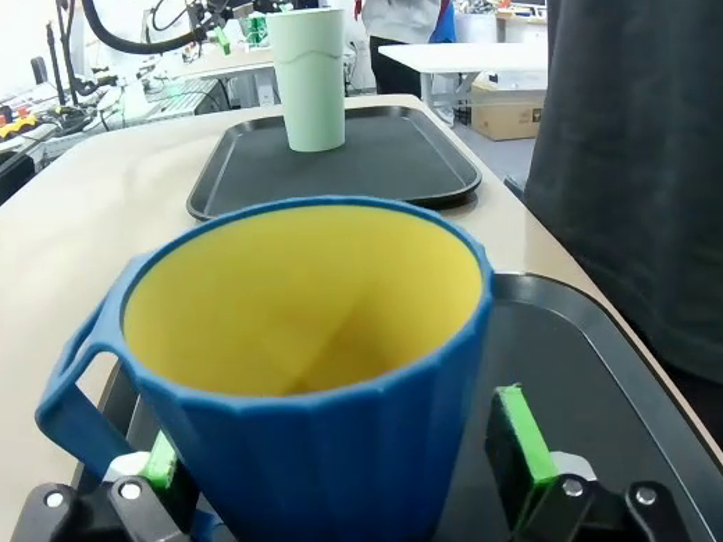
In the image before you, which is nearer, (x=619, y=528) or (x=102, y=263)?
(x=619, y=528)

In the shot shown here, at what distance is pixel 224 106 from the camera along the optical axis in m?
2.088

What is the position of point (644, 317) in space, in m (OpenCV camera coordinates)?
(0.181, 0.029, 0.286)

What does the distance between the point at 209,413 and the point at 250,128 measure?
64.4 cm

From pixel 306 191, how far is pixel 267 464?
390 mm

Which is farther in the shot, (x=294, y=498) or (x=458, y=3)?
(x=458, y=3)

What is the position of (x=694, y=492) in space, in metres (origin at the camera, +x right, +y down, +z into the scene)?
(0.141, 0.093, 0.164)

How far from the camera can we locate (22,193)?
0.570m

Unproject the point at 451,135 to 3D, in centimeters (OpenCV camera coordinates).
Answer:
(10.7, -16.2, 58.1)

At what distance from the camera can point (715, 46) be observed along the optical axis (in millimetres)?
193

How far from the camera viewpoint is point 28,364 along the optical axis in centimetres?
27.0

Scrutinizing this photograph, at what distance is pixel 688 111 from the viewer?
222 millimetres

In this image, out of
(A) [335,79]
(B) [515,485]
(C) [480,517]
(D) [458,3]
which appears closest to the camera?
(B) [515,485]

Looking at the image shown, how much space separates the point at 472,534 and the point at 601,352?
0.417 feet

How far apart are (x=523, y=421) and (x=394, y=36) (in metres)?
2.151

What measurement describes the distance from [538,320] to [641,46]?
17.3 centimetres

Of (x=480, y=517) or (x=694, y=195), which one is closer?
(x=480, y=517)

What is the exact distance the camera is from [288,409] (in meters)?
0.078

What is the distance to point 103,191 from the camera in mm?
534

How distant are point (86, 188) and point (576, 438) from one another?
58.5 centimetres

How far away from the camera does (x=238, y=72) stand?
1478 mm

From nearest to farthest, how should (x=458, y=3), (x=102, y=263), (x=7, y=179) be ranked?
(x=102, y=263), (x=7, y=179), (x=458, y=3)

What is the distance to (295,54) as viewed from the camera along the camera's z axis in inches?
19.70
